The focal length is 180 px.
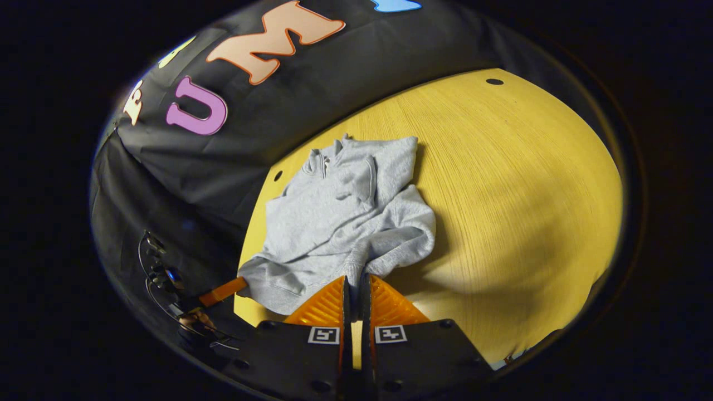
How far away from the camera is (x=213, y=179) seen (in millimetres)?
625

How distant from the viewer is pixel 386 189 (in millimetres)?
278

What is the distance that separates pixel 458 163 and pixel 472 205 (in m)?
0.094

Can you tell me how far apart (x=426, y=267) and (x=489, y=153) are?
0.781ft

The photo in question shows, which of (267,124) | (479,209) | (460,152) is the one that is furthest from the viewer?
(267,124)

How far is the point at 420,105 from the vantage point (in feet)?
1.330

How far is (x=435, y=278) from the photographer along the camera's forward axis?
20.4 cm

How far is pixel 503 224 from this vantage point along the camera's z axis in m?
0.181

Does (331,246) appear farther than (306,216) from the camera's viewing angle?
No

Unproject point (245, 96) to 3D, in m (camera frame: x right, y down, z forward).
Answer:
(-0.360, -0.394, 0.385)

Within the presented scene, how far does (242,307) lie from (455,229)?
0.694 meters

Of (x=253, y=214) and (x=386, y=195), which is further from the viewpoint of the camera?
(x=253, y=214)

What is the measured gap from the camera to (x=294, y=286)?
0.287 metres

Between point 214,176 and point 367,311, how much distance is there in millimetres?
871

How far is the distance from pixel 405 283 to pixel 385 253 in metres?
0.102

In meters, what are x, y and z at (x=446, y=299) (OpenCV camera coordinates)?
(0.114, 0.138, 0.180)

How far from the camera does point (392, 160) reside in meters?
0.291

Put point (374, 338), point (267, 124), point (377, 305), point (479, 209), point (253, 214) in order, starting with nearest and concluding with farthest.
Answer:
point (374, 338) < point (377, 305) < point (479, 209) < point (267, 124) < point (253, 214)

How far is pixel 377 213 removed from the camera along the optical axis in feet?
0.887

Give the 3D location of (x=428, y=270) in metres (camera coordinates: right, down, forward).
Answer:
(0.096, 0.101, 0.217)

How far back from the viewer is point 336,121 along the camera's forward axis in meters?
0.604

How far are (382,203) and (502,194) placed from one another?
189mm

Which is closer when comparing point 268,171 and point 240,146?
point 240,146
